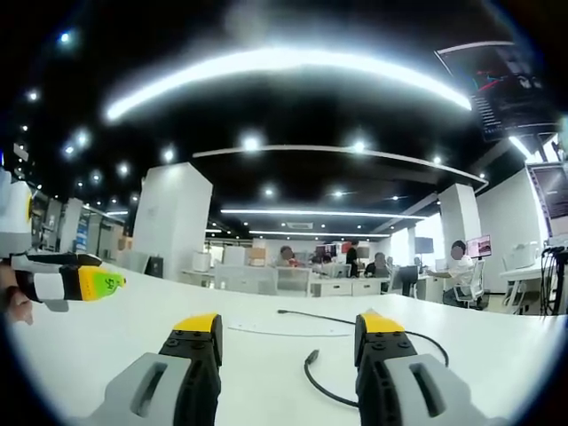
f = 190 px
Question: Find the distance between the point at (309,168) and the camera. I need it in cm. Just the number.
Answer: 354

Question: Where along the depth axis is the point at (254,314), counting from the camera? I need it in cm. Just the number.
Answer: 55

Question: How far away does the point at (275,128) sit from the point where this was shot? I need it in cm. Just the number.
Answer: 257

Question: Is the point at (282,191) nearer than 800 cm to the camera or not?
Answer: yep

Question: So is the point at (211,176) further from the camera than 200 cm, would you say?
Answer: yep

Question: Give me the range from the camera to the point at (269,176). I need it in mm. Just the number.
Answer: 3914

